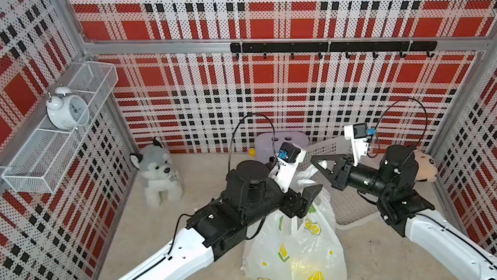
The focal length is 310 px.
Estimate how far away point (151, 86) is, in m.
1.04
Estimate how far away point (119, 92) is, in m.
1.05
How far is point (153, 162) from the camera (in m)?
0.95
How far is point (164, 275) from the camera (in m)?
0.45
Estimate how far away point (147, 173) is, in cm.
96.9
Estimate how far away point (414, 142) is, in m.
1.23
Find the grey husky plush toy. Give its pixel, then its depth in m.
(162, 180), 1.009 m
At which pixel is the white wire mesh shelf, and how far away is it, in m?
(95, 82), 0.919 m
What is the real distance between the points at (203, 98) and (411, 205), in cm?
77.8
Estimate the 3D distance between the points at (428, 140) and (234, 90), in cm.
77.3
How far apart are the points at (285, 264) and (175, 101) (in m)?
0.69
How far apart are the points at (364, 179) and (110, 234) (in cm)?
87.1
